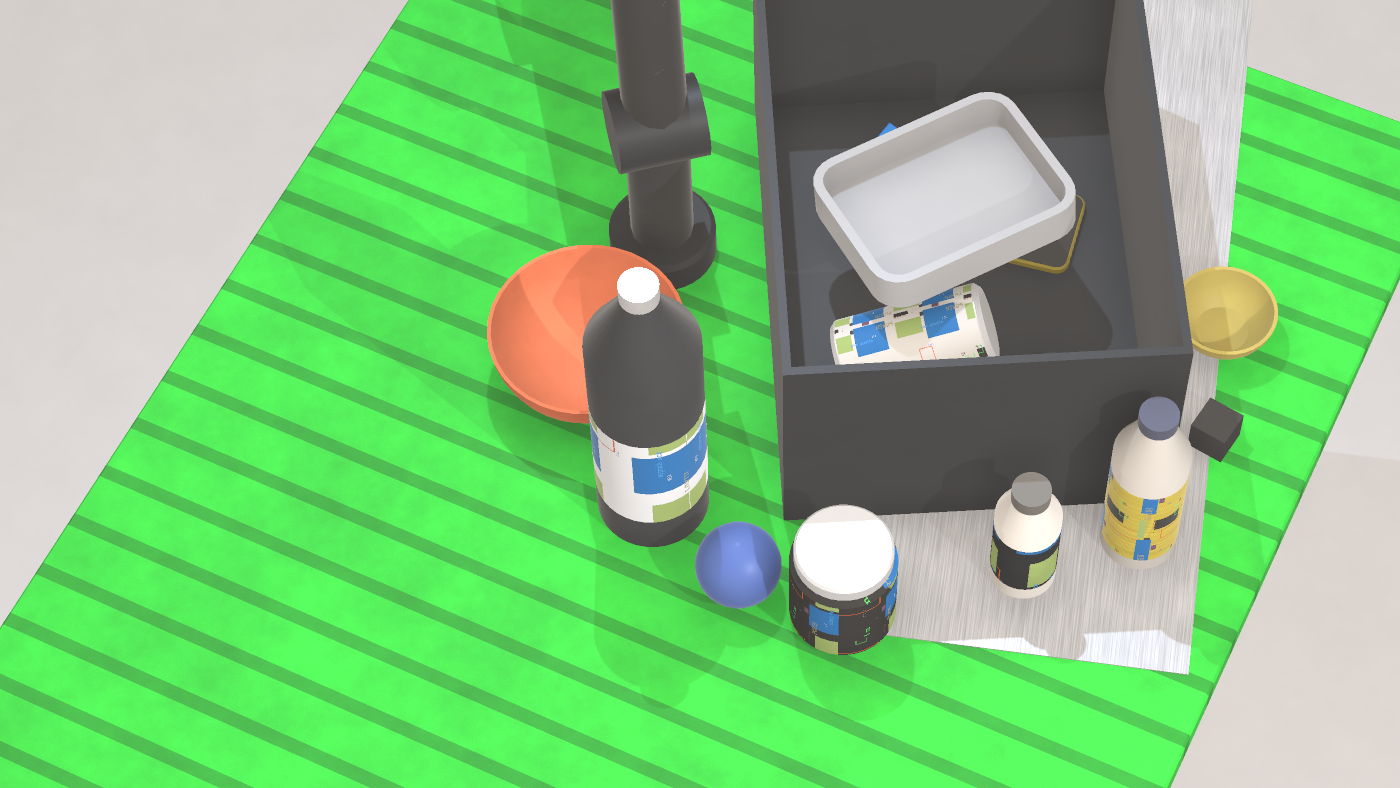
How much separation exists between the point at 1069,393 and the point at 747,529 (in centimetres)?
26.9

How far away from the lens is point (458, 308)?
2841 mm

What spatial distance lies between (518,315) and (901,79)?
1.266ft

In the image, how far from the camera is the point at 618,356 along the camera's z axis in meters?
2.51

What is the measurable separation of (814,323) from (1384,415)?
959 millimetres

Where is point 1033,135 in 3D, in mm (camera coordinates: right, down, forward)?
(263, -204, 2752)

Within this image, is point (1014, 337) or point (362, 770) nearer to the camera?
point (362, 770)

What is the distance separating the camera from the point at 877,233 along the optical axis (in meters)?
2.75

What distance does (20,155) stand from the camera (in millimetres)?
3766

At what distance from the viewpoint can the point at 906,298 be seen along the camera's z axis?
269.5cm

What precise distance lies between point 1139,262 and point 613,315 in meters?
0.49

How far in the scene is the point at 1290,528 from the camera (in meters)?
3.50

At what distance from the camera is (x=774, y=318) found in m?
2.68

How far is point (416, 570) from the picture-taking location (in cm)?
271.9

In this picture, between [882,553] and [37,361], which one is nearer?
[882,553]

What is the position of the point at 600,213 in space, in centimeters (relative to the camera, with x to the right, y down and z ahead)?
(-8.2, -14.9, 288.6)
